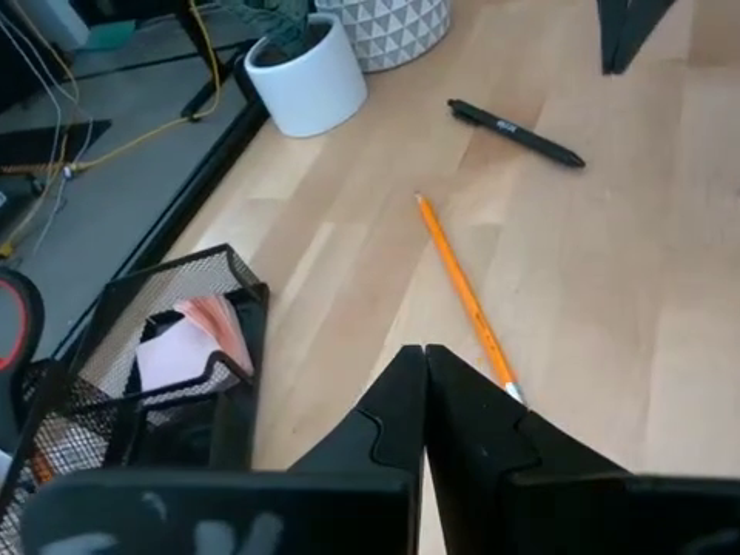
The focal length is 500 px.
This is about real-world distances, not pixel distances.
The distance from the spot at [80, 233] to the spot at [165, 63] is 67.2 in.
Between the spot at [165, 63] and the spot at [80, 233], the more distant from the lens is the spot at [165, 63].
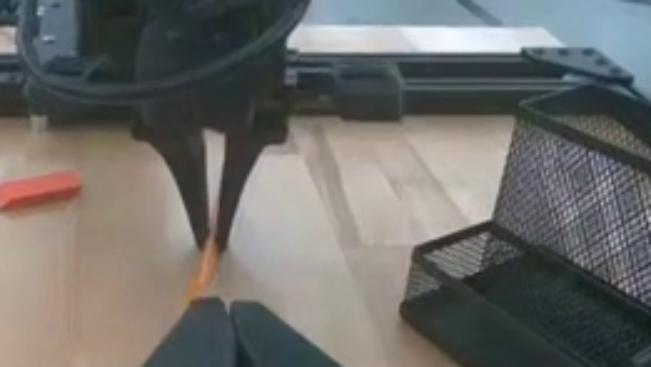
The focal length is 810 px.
The distance from the spot at [28, 193] to the spot at [370, 33] is 15.5 in.
Between the spot at [28, 193] and the spot at [120, 355], the more distant from the lens is the spot at [28, 193].
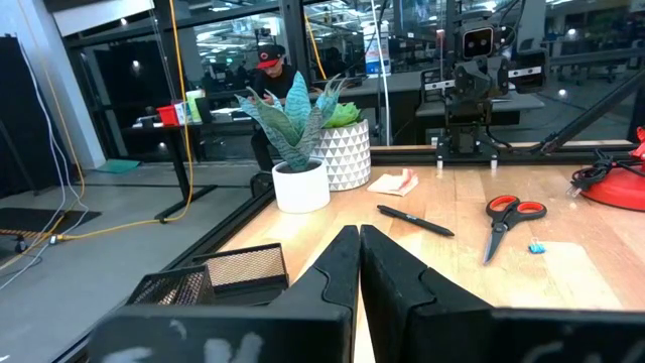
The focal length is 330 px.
The distance from the spot at [205, 126] to the spot at [577, 270] is 93.1 in.
Between the spot at [36, 201] and the spot at [400, 136], the more distant from the lens is the spot at [36, 201].
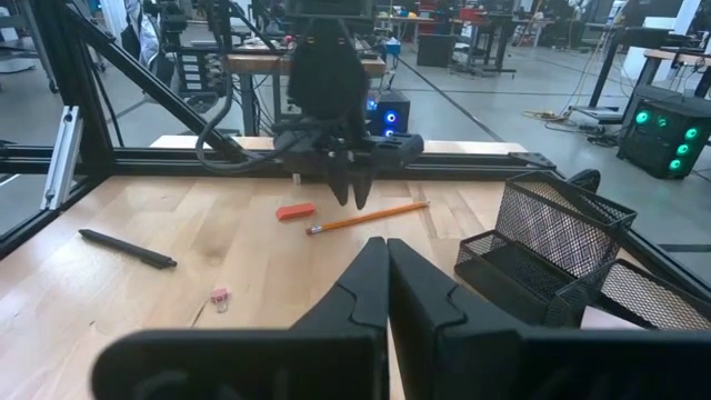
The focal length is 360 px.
The distance from the spot at [414, 55] to the spot at [640, 39] is 111.0 in.
Between the spot at [640, 39] and the spot at [414, 55], the more distant from the lens is the spot at [414, 55].
